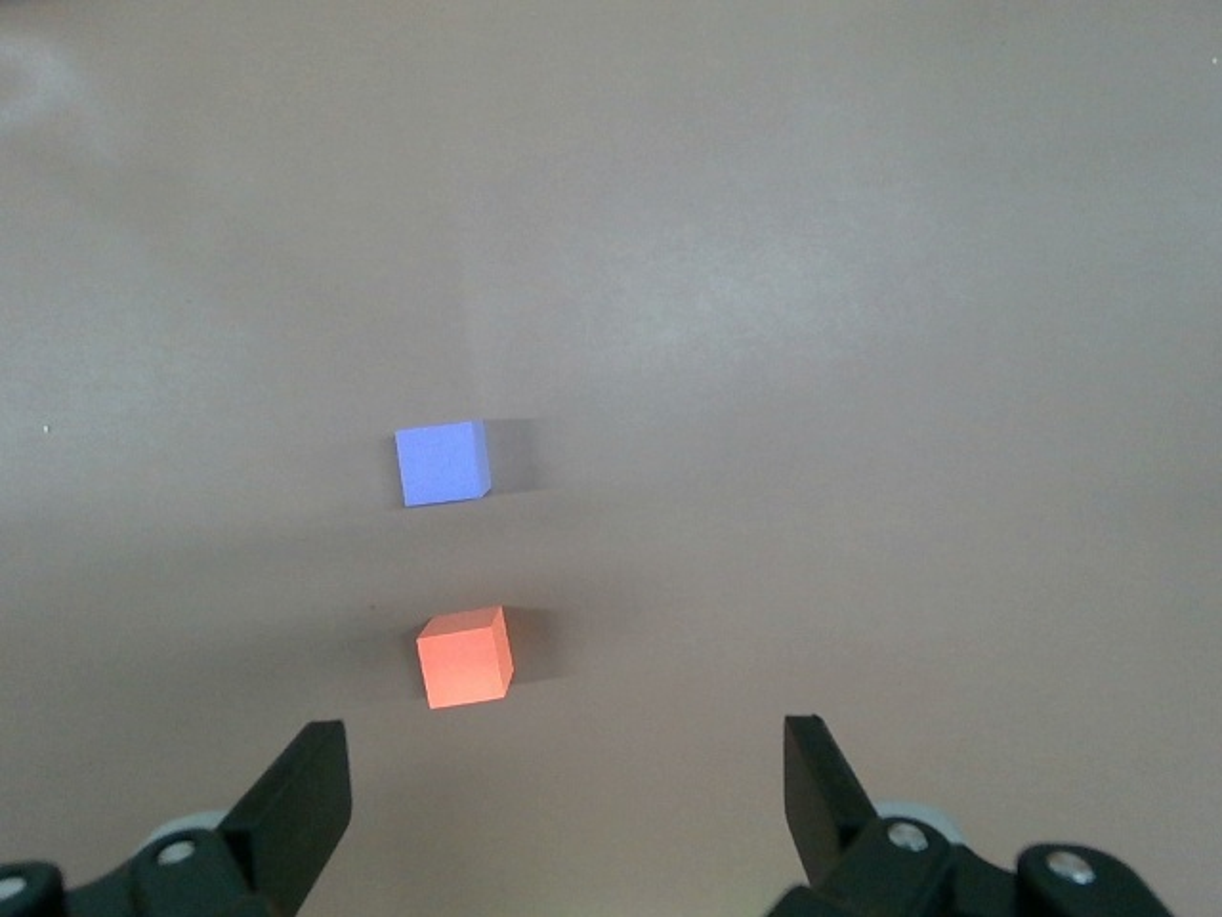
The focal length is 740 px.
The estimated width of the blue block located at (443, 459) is 3 inches.
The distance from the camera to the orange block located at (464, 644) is 23 inches.
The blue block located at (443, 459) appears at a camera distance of 23 inches.
